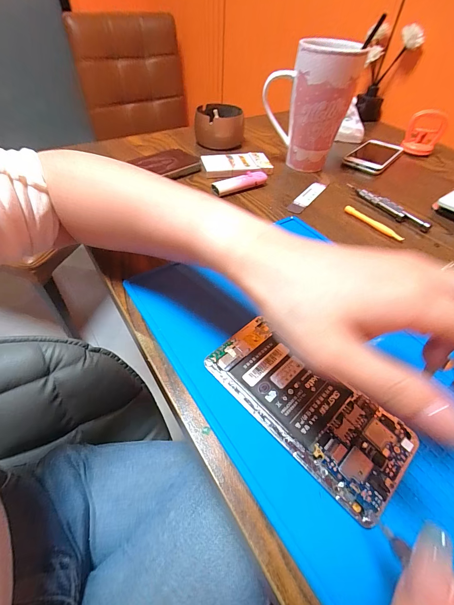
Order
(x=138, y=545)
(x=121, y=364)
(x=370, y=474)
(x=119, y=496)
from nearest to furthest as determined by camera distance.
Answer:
(x=370, y=474) < (x=138, y=545) < (x=119, y=496) < (x=121, y=364)

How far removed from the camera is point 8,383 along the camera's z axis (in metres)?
0.41

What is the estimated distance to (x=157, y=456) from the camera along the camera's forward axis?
389mm

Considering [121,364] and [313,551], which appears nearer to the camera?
[313,551]

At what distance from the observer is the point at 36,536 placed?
0.890ft

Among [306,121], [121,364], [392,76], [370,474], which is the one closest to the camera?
[370,474]

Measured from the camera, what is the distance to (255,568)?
0.835 feet

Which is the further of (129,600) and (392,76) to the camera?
(392,76)

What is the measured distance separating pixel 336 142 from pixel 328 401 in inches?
21.58

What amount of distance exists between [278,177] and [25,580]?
0.55 m

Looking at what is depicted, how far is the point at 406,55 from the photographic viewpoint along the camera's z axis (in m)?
0.56

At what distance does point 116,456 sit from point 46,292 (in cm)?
63.3

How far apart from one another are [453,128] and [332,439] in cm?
105.8

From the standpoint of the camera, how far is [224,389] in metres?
0.21

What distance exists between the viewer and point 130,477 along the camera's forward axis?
1.187ft

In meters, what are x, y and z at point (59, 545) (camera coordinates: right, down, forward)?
(-0.163, 0.237, 0.277)

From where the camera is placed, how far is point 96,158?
233 mm

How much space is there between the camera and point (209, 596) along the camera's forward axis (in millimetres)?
241

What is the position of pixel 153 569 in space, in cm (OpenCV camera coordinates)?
(-6.6, 24.0, 25.6)

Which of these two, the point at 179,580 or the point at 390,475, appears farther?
the point at 179,580

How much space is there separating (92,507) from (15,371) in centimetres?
22.5

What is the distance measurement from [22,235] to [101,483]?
30.7 centimetres

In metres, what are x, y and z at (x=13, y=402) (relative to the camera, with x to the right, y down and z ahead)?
(-0.314, 0.146, 0.418)
